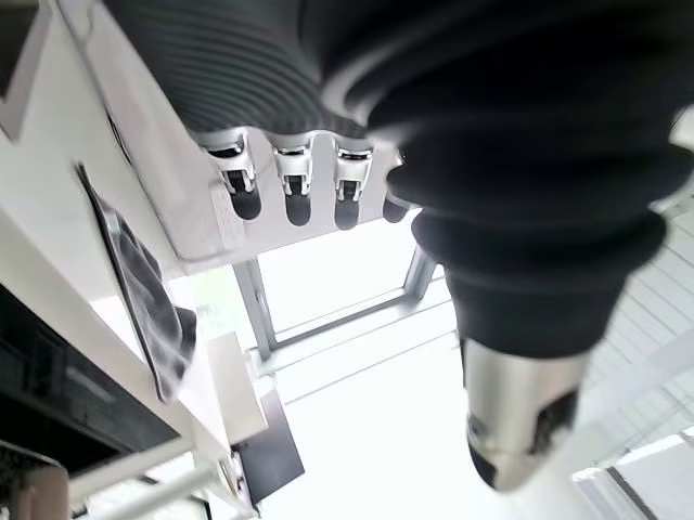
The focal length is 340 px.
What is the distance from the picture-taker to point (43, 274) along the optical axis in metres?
0.260

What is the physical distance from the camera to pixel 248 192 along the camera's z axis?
0.160 metres

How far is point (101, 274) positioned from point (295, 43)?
364 mm

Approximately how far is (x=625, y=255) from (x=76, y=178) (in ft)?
1.445

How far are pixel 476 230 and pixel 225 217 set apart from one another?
99.6 cm

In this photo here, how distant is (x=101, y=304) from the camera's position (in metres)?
0.318

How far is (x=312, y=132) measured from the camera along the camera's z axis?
104 millimetres

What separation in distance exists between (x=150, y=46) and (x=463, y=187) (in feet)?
0.217

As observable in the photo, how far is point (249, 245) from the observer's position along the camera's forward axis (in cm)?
109.1

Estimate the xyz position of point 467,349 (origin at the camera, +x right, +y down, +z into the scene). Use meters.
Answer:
(0.022, 0.013, 0.063)

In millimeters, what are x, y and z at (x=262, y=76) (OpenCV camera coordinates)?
(-19, -44, 73)

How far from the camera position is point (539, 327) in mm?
52

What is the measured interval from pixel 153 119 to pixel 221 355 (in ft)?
2.063

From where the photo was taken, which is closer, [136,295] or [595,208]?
[595,208]

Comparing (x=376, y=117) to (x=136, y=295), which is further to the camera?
(x=136, y=295)

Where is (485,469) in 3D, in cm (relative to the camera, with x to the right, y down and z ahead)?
(3.2, 4.4, 7.9)

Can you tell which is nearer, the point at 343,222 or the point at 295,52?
the point at 295,52

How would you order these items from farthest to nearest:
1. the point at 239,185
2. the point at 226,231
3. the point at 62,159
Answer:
the point at 226,231, the point at 62,159, the point at 239,185

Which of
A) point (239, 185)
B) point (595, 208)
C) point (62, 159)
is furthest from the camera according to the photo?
point (62, 159)

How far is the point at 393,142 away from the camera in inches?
2.81

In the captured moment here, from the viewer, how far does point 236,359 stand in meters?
0.985

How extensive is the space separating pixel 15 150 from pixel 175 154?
63.3 cm

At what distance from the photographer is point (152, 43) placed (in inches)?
2.56
